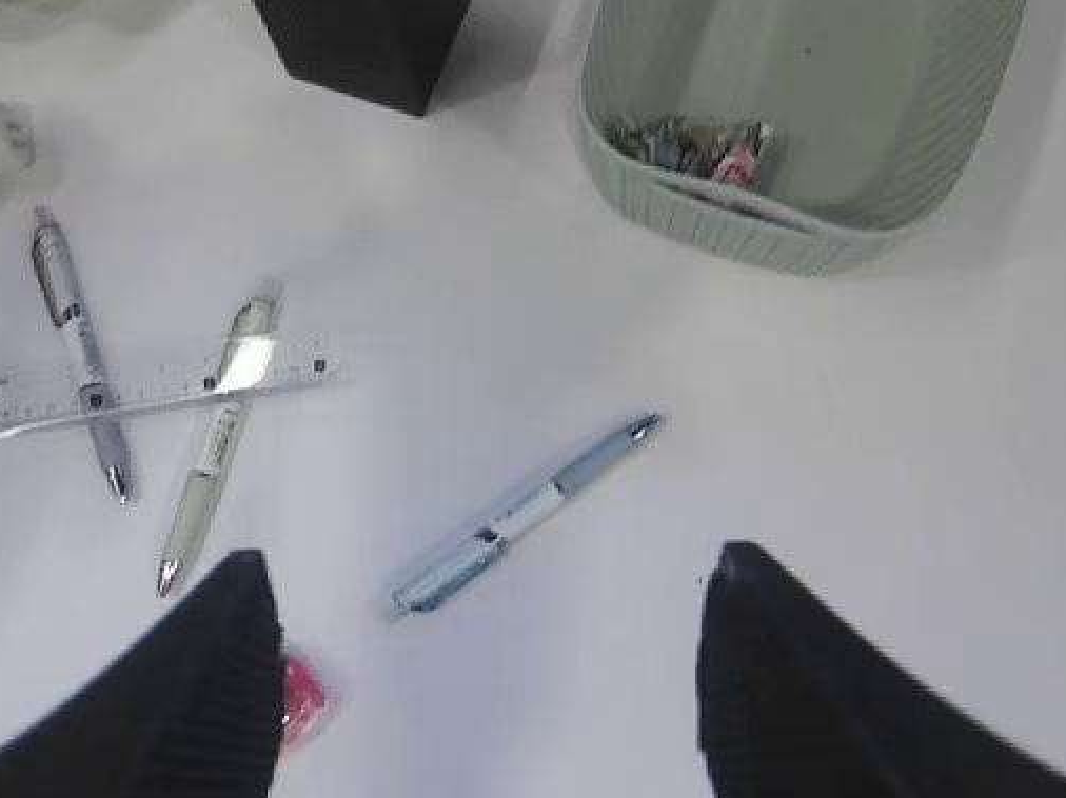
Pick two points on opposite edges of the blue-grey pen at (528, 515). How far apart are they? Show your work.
True span ≈ 14.0 cm
Endpoints: (395, 613), (660, 419)
Span in pixels = sqrt((660 - 395)^2 + (613 - 419)^2) = 328 px
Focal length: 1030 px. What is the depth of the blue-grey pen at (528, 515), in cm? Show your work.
Depth = focal length * true span / span in pixels = 1030 * 14.0 / 328 = 44.0 cm
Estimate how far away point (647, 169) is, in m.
0.38
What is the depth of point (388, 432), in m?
0.46
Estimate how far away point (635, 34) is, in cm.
48.8
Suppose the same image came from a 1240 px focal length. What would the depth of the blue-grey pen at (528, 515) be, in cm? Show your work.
Depth = focal length * true span / span in pixels = 1240 * 14.0 / 328 = 52.9 cm
